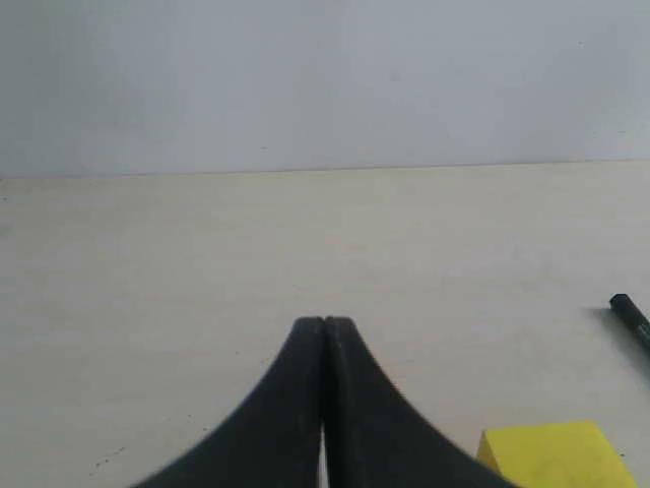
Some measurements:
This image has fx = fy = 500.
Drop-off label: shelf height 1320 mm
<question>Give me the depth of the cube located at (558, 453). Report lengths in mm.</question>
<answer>247</answer>
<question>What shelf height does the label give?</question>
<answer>The label gives a shelf height of 1320 mm.</answer>
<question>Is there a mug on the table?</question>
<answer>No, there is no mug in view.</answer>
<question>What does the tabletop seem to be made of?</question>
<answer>Pale wood or wood laminate</answer>
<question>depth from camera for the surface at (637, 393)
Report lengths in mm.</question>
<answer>351</answer>
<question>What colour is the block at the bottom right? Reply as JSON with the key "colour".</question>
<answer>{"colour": "yellow"}</answer>
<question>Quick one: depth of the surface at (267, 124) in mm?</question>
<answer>650</answer>
